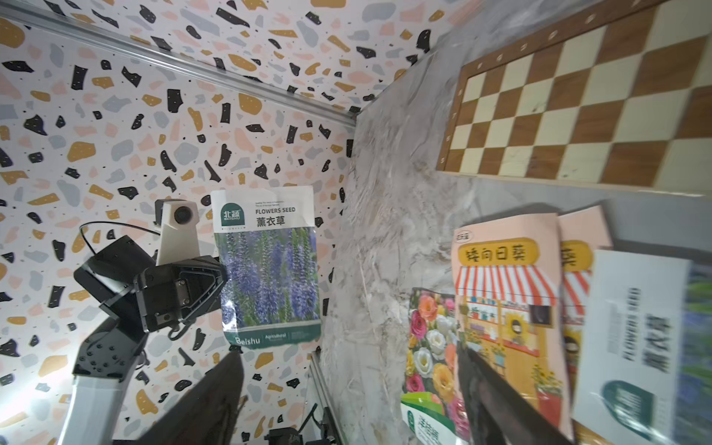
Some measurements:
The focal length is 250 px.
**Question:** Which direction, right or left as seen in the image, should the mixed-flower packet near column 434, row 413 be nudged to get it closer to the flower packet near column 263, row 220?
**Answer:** left

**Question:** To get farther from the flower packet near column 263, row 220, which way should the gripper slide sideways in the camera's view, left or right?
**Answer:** right

